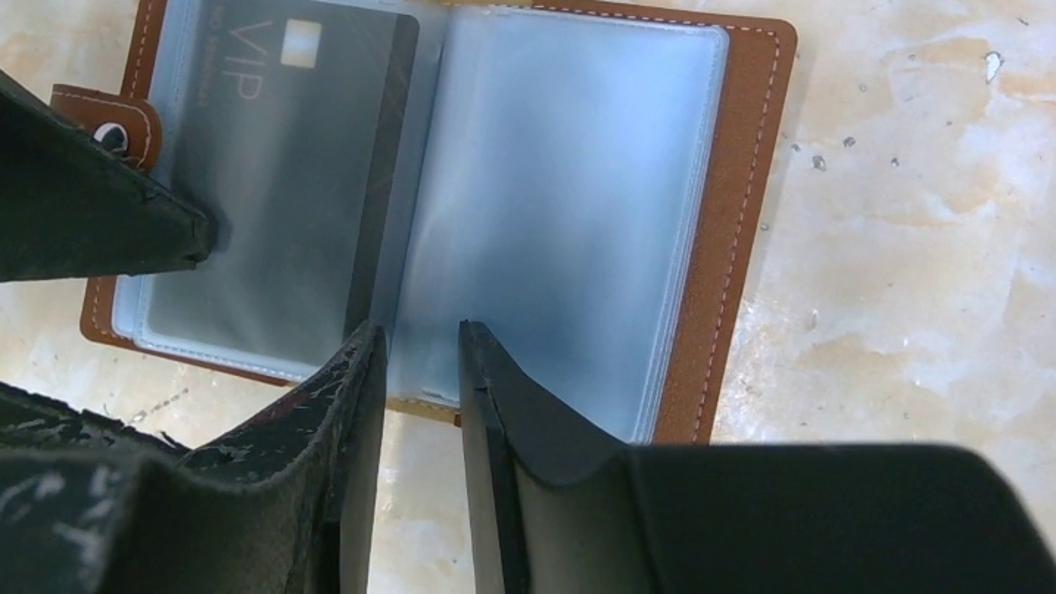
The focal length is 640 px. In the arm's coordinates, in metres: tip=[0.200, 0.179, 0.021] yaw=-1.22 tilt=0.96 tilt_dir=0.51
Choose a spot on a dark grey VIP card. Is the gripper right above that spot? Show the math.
Dark grey VIP card: pixel (299, 78)
Spot straight below the gripper: (431, 330)
Offset right in the image ≈ -0.030 m
Offset up in the image ≈ 0.062 m
Image right, in the arm's axes = (cos(yaw), sin(yaw)) = (cos(-1.22), sin(-1.22)) = (0.344, -0.939)
Image up, in the arm's axes = (-sin(yaw), cos(yaw)) = (0.939, 0.344)
Move = offset right × image right + offset up × image up = -0.030 × (0.344, -0.939) + 0.062 × (0.939, 0.344) = (0.048, 0.049) m
Goal = tip + move = (0.200, 0.179) + (0.048, 0.049) = (0.248, 0.228) m
Distance to move = √(0.048² + 0.049²) = 0.069 m
Lined up (within 0.02 m)? 0.069 ≥ 0.02, so no
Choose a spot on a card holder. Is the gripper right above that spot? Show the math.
Card holder: pixel (636, 379)
Spot straight below the gripper: (431, 330)
Offset right in the image ≈ 0.048 m
Offset up in the image ≈ -0.010 m
Image right, in the arm's axes = (cos(yaw), sin(yaw)) = (cos(-1.22), sin(-1.22)) = (0.344, -0.939)
Image up, in the arm's axes = (-sin(yaw), cos(yaw)) = (0.939, 0.344)
Move = offset right × image right + offset up × image up = 0.048 × (0.344, -0.939) + (-0.010) × (0.939, 0.344) = (0.007, -0.049) m
Goal = tip + move = (0.200, 0.179) + (0.007, -0.049) = (0.207, 0.130) m
Distance to move = √(0.007² + (-0.049)²) = 0.049 m
Lined up (within 0.02 m)? 0.049 ≥ 0.02, so no
